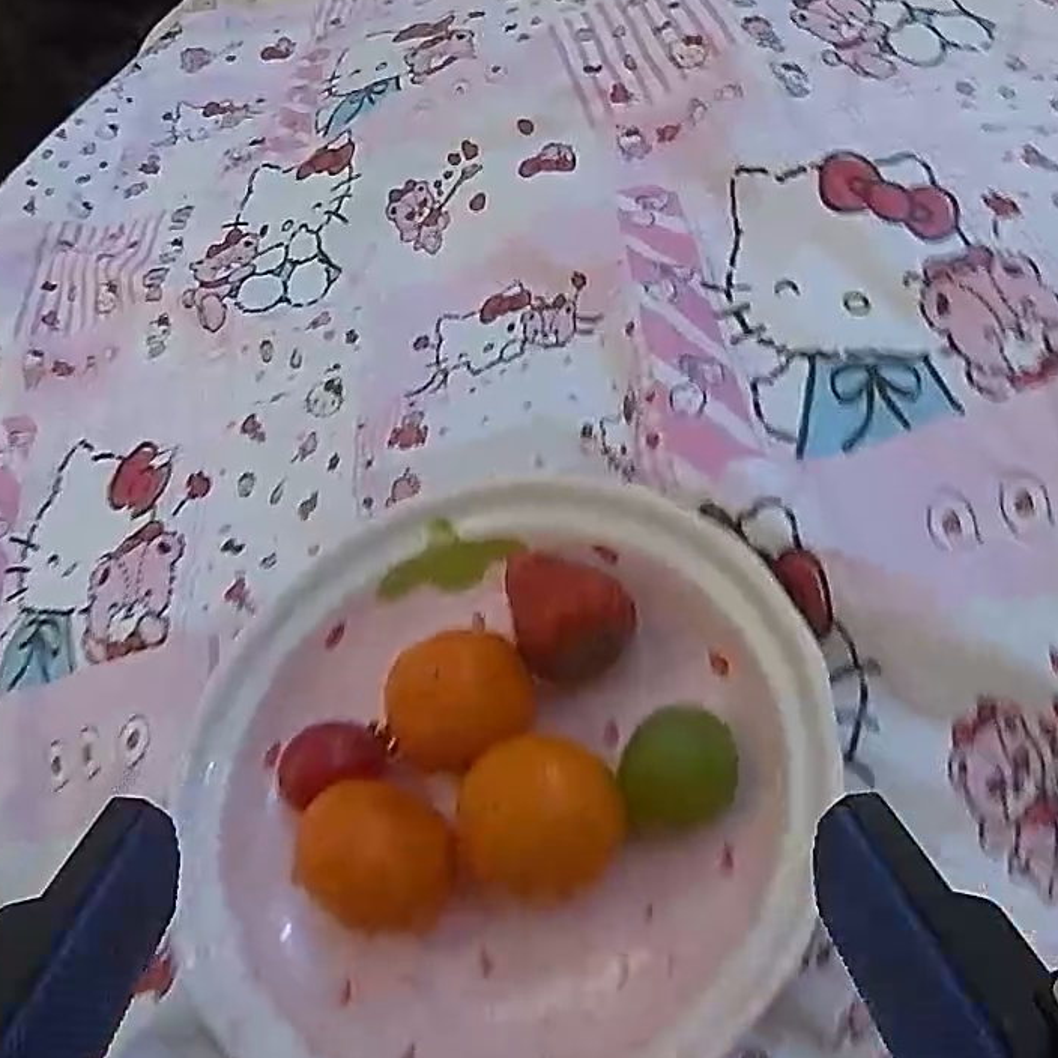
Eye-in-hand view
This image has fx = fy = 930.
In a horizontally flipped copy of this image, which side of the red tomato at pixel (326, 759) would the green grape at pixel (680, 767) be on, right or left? left
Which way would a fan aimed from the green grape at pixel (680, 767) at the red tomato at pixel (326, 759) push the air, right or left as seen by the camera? left
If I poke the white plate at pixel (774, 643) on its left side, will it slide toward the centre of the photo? no
